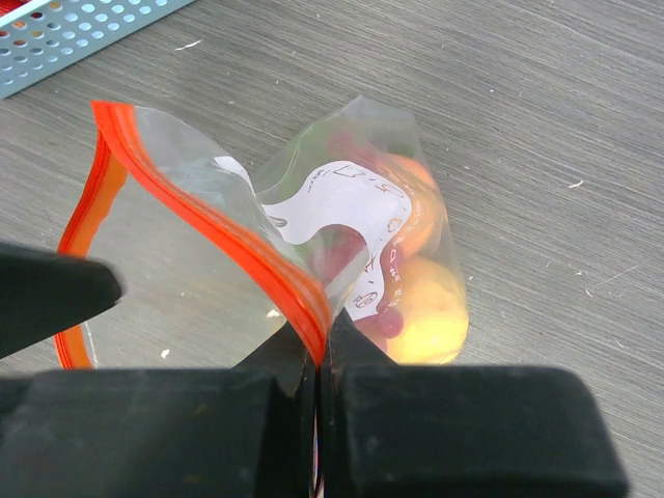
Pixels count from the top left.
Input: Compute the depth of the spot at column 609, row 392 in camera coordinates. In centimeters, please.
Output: The spot at column 609, row 392 sits about 33.7 centimeters away.
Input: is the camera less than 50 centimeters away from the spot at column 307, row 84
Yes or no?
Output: yes
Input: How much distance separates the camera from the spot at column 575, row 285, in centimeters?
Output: Its depth is about 33.3 centimeters.
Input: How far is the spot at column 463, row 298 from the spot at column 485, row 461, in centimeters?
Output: Straight line: 31.9 centimeters.
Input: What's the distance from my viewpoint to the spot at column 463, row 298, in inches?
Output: 13.1 inches from the camera.
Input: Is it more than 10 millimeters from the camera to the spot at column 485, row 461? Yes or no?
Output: yes
